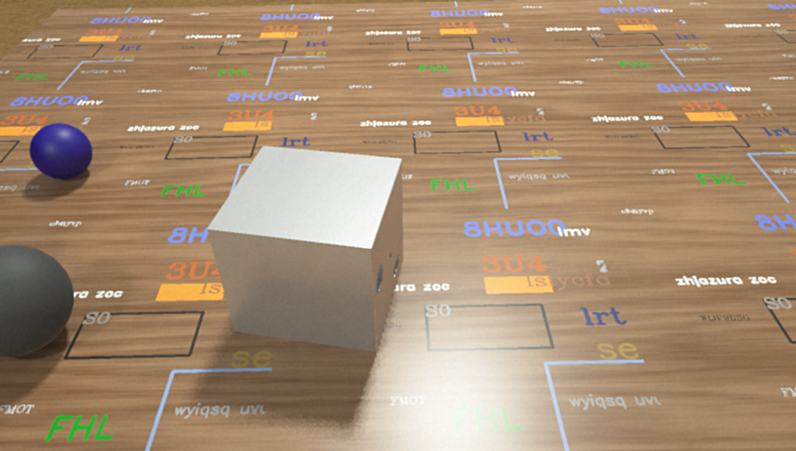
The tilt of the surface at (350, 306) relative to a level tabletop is 90°.
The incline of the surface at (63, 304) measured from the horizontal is 88°.
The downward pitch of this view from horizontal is 39°.
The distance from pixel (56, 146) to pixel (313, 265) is 0.246 metres.
